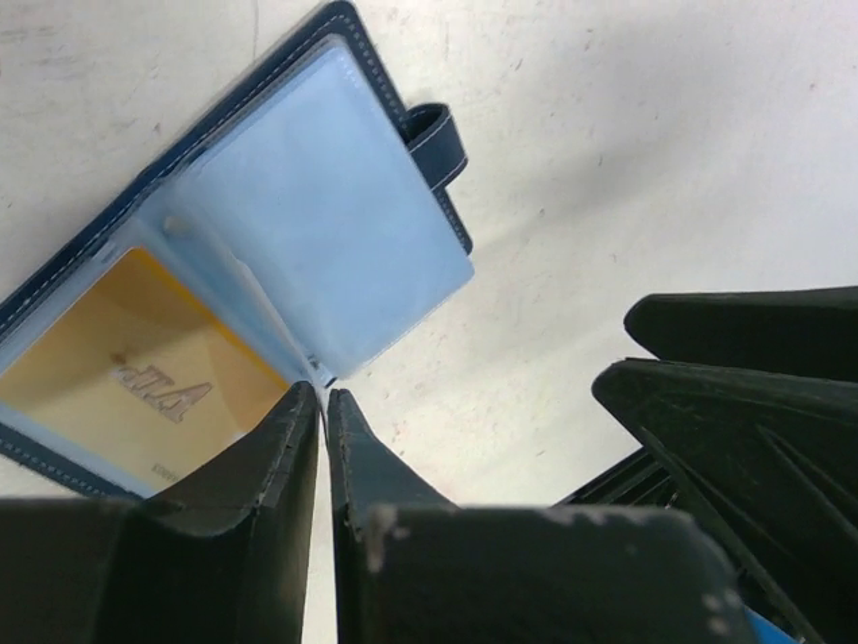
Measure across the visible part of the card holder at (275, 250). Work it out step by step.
Physical size ≈ 17.1 cm
Edges: (40, 471), (436, 104)
Size in the image = √((436 - 40)² + (471 - 104)²) = 540 px
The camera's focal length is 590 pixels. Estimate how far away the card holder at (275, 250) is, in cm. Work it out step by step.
Distance = focal length × physical size / size in the image = 590 × 17.1 / 540 = 18.7 cm
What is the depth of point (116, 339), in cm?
16.7
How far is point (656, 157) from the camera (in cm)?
27.9
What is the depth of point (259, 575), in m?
0.072
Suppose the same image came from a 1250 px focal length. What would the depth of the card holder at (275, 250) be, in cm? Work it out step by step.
Distance = focal length × physical size / size in the image = 1250 × 17.1 / 540 = 39.6 cm
